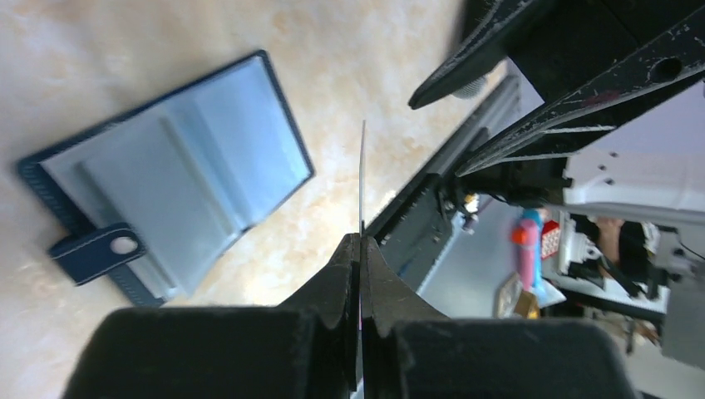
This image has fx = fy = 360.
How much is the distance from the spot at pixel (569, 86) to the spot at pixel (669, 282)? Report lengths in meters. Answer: Roughly 1.073 meters in a straight line.
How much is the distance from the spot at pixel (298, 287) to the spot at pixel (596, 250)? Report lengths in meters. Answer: Roughly 1.434 meters in a straight line.
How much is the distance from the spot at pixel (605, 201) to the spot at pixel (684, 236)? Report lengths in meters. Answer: Roughly 0.637 meters in a straight line.
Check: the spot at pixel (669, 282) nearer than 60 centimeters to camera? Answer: No.
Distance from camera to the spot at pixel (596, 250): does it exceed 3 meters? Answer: No.
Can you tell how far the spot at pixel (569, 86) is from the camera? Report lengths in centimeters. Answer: It's roughly 17.4 centimeters from the lens.
